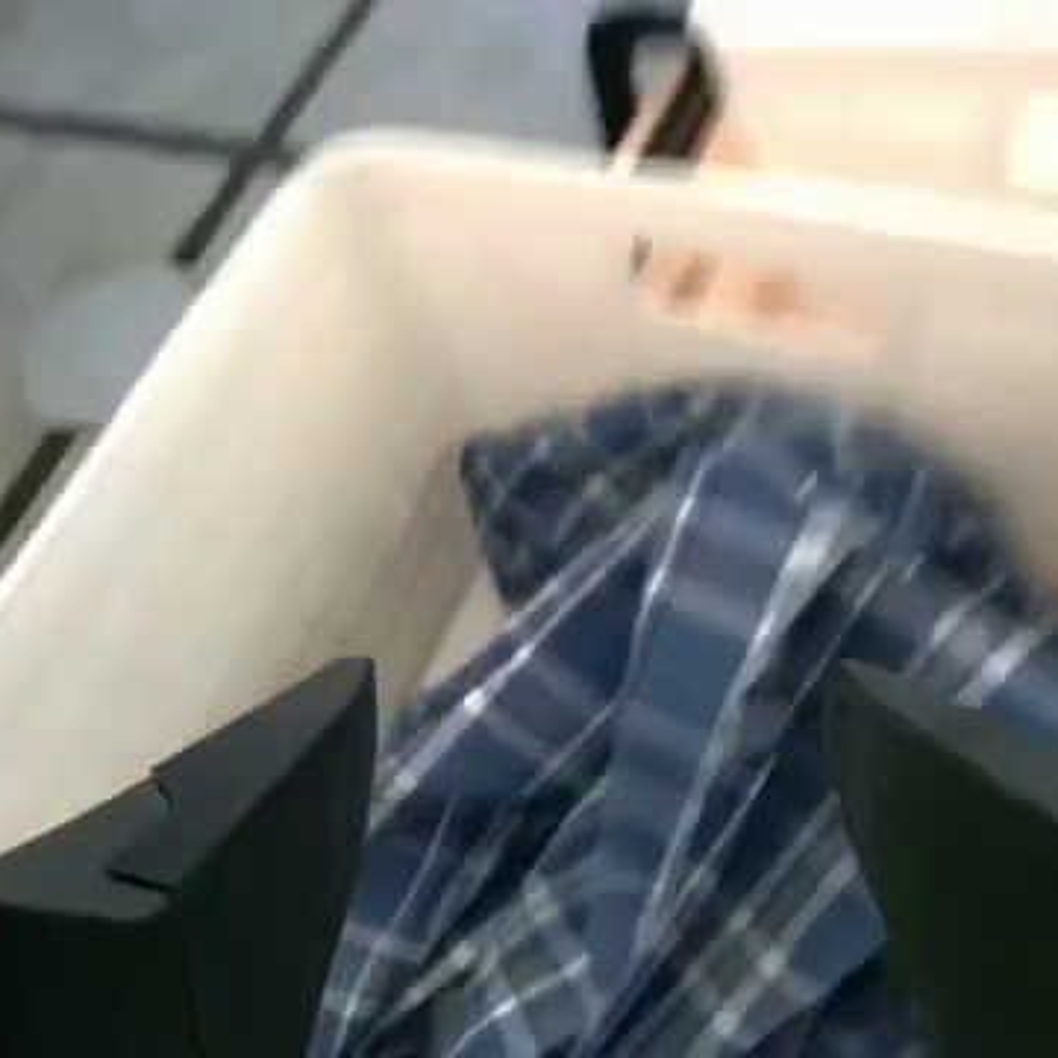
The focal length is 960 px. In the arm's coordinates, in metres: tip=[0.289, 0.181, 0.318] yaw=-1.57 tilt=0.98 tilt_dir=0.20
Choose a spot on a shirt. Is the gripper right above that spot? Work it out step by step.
Shirt: at (703, 706)
Going straight down, the gripper lands at: (755, 977)
Offset right in the image ≈ -0.002 m
Offset up in the image ≈ 0.059 m
Image right, in the arm's axes = (cos(yaw), sin(yaw)) = (cos(-1.57), sin(-1.57)) = (0.001, -1.000)
Image up, in the arm's axes = (-sin(yaw), cos(yaw)) = (1.000, 0.001)
Move = offset right × image right + offset up × image up = -0.002 × (0.001, -1.000) + 0.059 × (1.000, 0.001) = (0.059, 0.002) m
Target = tip + move = (0.289, 0.181) + (0.059, 0.002) = (0.348, 0.183) m
Length of the move = √(0.059² + 0.002²) = 0.059 m
Lined up (within 0.02 m)? 0.059 ≥ 0.02, so no
